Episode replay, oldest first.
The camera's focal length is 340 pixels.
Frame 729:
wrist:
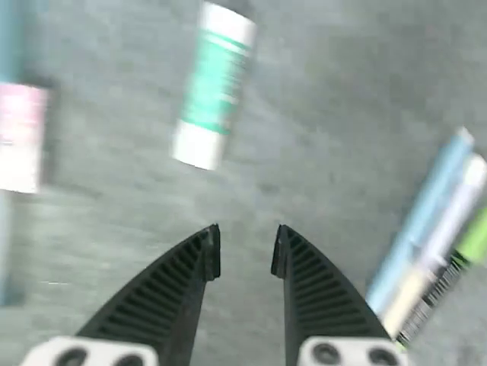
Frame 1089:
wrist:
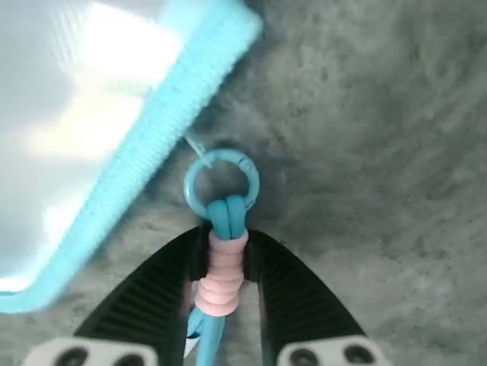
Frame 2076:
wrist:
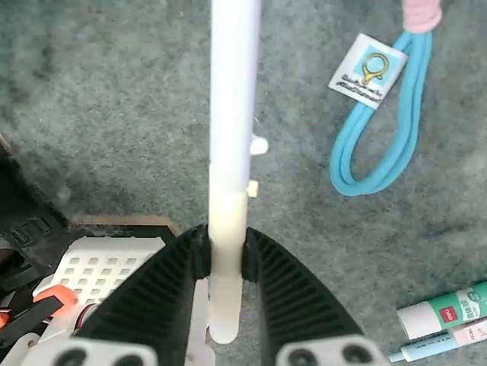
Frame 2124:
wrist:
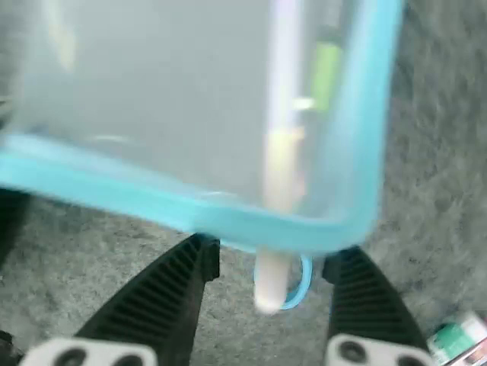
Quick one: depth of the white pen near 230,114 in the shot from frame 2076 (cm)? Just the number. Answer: 10.2
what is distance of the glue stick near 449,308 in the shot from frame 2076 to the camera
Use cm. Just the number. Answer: 22.8
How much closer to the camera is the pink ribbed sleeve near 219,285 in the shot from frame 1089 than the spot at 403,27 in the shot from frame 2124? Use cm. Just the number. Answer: 6.3
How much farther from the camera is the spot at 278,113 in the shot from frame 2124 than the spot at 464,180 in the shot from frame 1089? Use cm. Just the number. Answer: 8.3
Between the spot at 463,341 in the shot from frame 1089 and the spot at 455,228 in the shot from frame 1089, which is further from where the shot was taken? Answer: spot at 463,341 in the shot from frame 1089
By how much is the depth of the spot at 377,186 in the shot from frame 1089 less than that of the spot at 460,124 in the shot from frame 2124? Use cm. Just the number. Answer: 9.0
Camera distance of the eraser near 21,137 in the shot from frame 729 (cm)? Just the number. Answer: 20.2
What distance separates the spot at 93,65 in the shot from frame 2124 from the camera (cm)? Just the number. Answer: 19.0
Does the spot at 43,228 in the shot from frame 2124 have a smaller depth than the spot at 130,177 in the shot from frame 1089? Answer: nope
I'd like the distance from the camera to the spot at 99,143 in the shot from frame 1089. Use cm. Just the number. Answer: 11.4
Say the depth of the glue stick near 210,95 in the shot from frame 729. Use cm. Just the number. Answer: 19.8
